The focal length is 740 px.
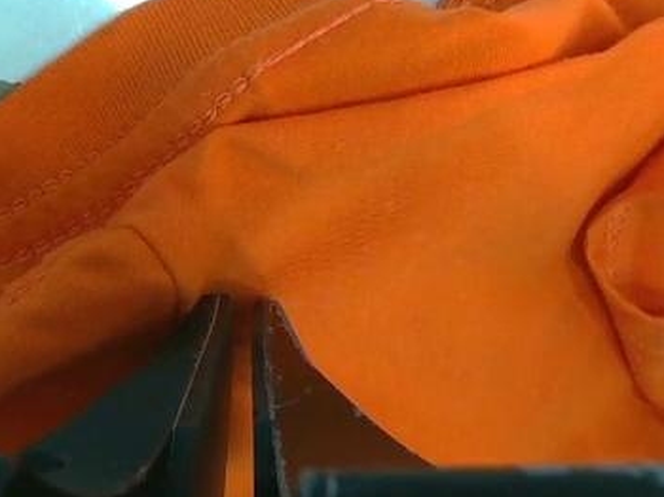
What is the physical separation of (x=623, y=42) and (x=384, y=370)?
0.290ft

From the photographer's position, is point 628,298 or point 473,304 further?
point 628,298

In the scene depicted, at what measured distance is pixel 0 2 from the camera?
0.12m

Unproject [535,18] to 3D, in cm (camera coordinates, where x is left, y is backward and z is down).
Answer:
(-3.9, -14.2, -4.4)

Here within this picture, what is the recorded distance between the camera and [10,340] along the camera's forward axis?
115mm

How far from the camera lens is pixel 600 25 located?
0.15m

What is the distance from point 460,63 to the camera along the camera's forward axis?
0.14 m

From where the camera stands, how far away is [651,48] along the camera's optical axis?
152 millimetres

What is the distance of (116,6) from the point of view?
0.13 metres

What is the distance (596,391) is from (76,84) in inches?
6.57

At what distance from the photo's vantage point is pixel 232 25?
0.13 metres

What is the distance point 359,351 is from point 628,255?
0.08 meters

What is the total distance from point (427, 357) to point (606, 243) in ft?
0.18

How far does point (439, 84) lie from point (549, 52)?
0.081 ft

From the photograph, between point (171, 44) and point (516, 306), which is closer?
point (171, 44)

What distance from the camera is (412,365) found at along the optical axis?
181 mm

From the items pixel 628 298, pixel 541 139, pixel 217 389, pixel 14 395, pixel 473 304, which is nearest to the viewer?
pixel 217 389

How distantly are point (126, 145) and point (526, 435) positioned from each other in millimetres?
142

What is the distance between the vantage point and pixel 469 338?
0.19m

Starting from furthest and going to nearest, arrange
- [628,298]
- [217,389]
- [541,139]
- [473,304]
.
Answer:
[628,298] → [473,304] → [541,139] → [217,389]

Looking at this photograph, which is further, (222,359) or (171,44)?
(171,44)

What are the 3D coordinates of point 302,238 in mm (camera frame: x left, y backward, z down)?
(6, -142, -2)

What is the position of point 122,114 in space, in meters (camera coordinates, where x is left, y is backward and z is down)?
(0.038, -0.131, -0.024)
